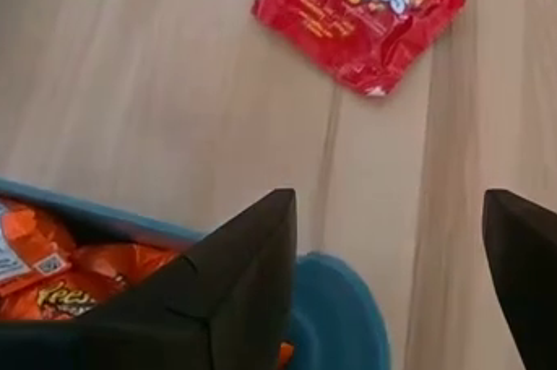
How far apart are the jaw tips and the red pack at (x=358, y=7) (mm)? 171 mm
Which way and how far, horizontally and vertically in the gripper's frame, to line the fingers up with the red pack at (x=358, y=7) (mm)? 7 mm left, 20 mm up
